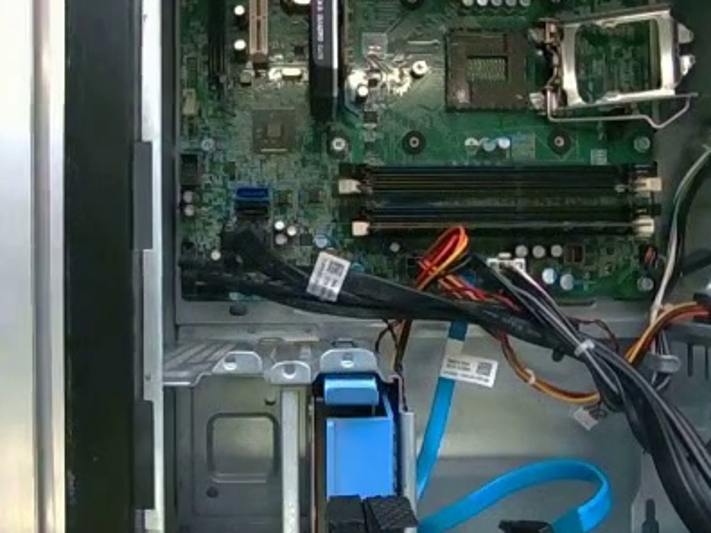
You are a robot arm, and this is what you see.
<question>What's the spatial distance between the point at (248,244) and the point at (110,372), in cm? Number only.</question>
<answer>11.7</answer>
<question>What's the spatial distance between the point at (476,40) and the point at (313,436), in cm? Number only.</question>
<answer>23.4</answer>
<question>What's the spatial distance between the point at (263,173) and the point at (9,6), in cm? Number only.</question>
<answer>16.8</answer>
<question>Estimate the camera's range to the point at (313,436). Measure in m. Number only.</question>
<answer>0.226</answer>
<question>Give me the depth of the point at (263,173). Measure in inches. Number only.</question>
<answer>14.2</answer>
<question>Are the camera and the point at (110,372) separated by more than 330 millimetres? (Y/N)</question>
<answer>N.</answer>
